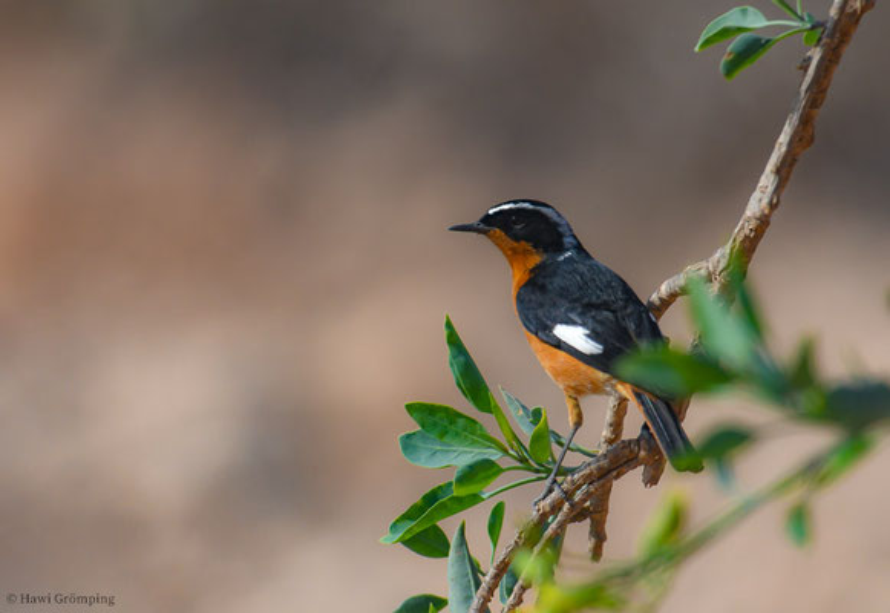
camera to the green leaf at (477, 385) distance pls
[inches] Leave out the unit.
21.1
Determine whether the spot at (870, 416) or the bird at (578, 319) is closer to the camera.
spot at (870, 416)
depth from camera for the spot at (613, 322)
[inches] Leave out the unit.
26.3
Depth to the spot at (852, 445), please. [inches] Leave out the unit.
12.5
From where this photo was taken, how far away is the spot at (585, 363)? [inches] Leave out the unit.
25.9
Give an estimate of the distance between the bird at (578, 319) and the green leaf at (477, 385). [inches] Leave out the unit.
6.3
